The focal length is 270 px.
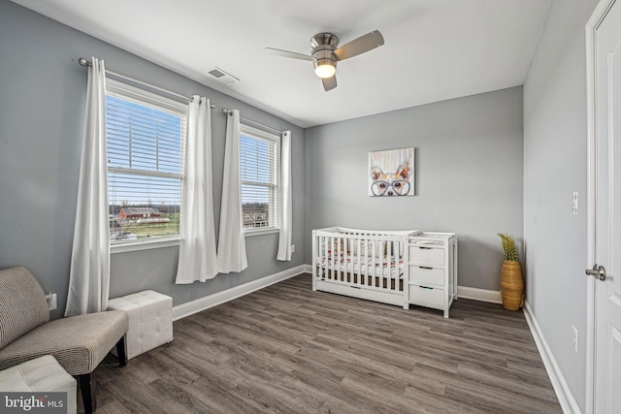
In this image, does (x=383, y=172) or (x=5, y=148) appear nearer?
(x=5, y=148)

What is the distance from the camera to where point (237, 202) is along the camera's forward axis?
3.28 metres

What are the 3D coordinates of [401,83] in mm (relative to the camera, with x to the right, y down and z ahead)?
(1033, -1403, 3035)

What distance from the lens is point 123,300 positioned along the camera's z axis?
7.31 feet

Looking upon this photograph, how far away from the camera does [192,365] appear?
1.97m

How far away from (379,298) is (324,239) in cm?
104

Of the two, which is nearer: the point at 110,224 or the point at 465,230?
the point at 110,224

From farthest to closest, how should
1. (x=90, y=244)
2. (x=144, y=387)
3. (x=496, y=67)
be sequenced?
(x=496, y=67) > (x=90, y=244) > (x=144, y=387)

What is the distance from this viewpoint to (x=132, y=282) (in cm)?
243

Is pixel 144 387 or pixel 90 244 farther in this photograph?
pixel 90 244

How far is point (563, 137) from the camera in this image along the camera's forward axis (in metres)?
1.63

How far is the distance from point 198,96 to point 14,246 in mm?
1970

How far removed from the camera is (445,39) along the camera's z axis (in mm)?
2227

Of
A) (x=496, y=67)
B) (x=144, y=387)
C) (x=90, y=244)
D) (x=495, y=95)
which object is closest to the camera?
(x=144, y=387)

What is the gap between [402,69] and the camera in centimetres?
271

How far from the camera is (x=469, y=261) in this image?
336cm

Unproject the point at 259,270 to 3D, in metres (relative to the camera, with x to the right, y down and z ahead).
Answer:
(-0.73, 0.90, 3.80)

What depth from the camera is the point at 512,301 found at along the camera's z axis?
2.87 m

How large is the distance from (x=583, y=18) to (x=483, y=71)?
62.6 inches

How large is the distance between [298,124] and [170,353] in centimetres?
367

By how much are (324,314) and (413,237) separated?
1328mm

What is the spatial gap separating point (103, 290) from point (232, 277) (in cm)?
145

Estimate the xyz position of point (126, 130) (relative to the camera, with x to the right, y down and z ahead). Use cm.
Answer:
(-166, -69, 241)
